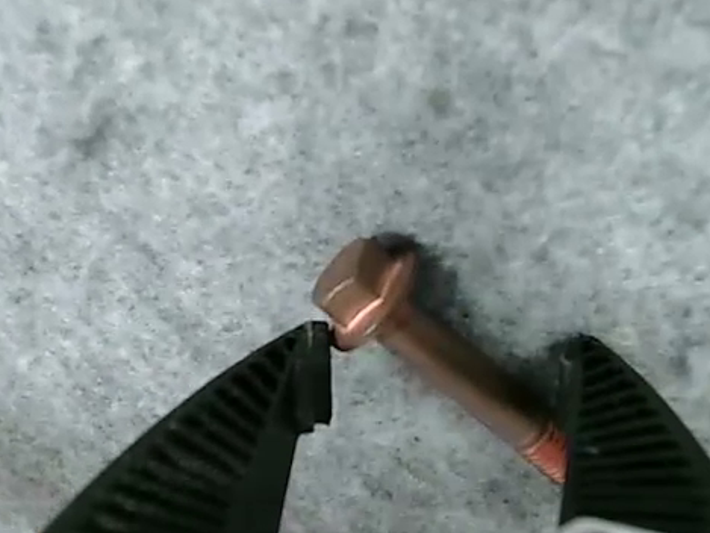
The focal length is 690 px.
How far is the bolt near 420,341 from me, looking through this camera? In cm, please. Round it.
Roughly 12 cm.
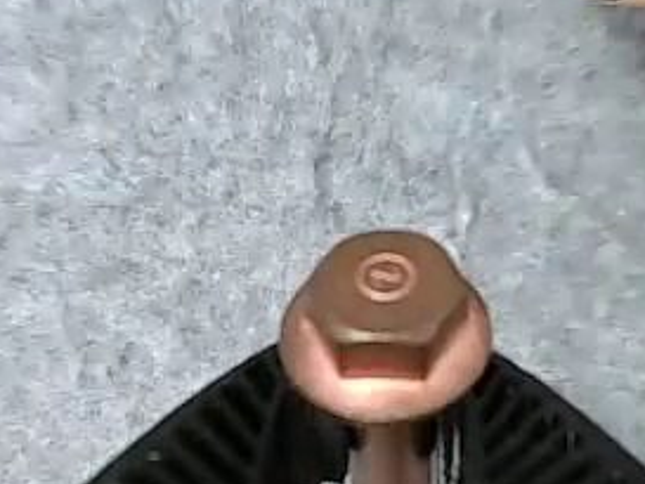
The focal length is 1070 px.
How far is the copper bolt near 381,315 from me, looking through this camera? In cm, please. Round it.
Roughly 11 cm.
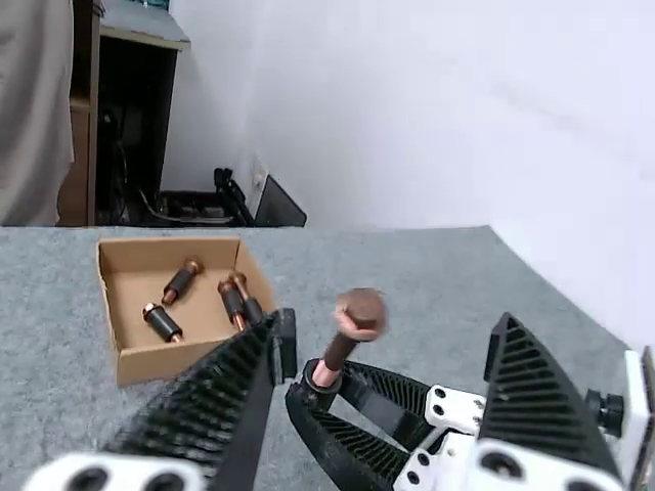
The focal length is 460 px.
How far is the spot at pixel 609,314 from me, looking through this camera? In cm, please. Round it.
Roughly 66 cm.
